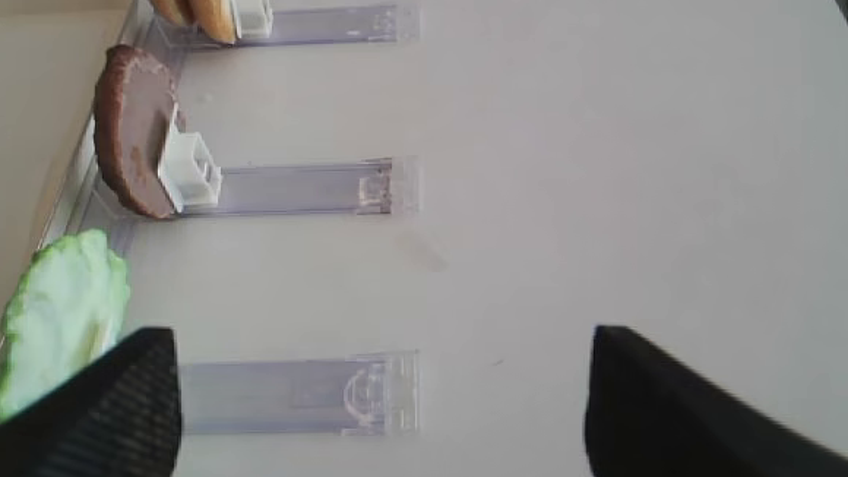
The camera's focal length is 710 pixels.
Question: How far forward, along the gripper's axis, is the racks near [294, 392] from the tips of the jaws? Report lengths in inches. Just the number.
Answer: 7.2

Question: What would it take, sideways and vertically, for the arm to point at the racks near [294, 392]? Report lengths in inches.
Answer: left 1.6; down 5.2

